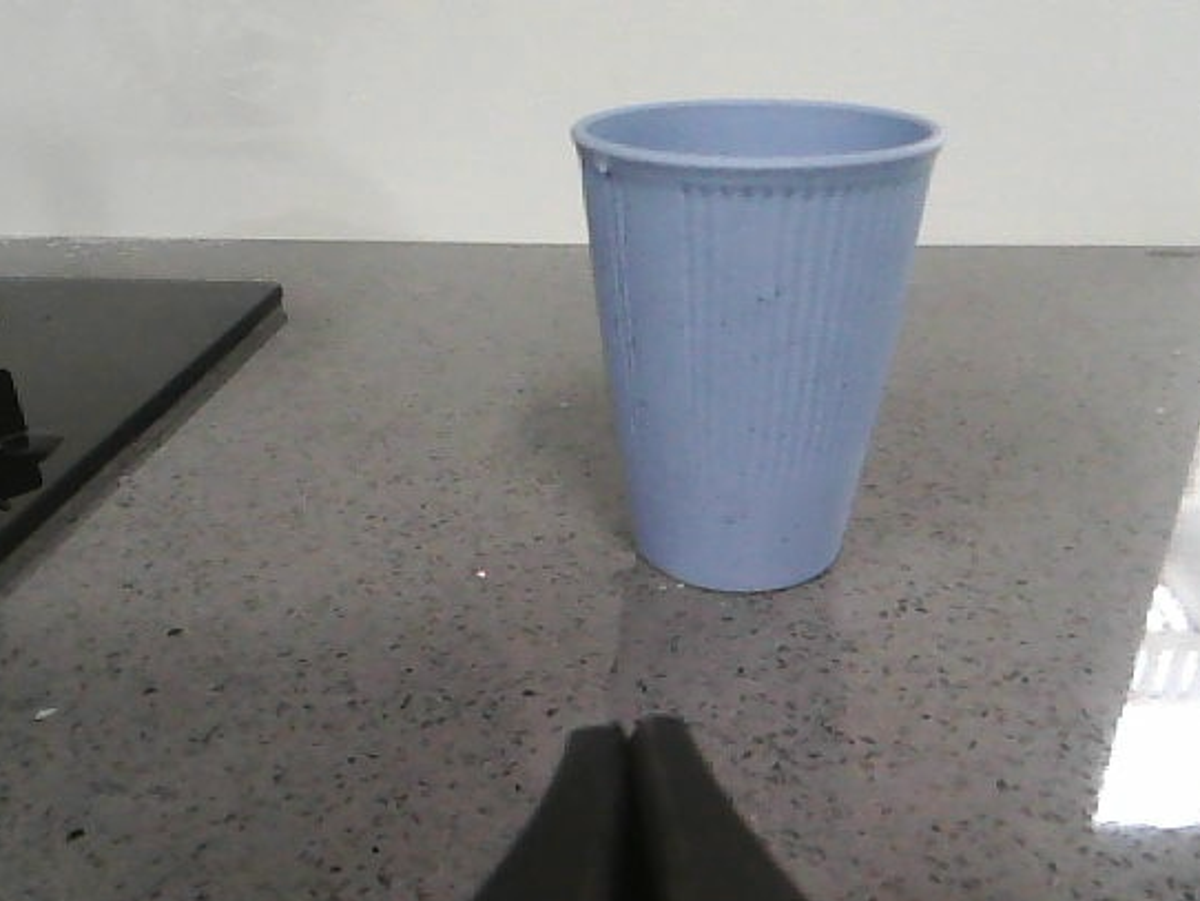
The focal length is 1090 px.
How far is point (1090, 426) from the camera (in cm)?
36.7
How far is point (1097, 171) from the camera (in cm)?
53.5
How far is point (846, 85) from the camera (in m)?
0.521
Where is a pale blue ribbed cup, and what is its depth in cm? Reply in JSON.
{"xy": [758, 333], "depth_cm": 23.0}
